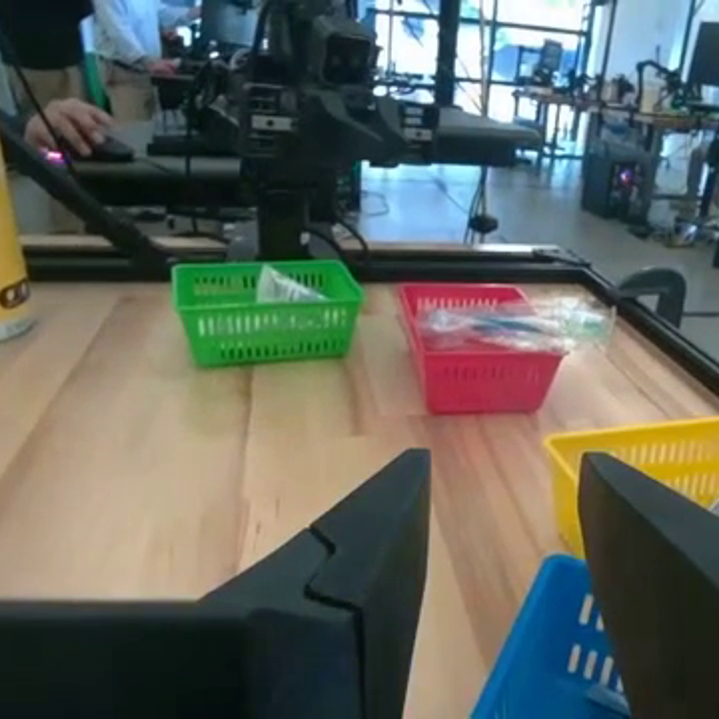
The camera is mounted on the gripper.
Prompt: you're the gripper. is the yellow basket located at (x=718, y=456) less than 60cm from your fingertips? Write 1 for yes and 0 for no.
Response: 1

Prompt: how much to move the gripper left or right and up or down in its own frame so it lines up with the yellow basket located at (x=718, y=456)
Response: right 15.0cm; down 13.9cm

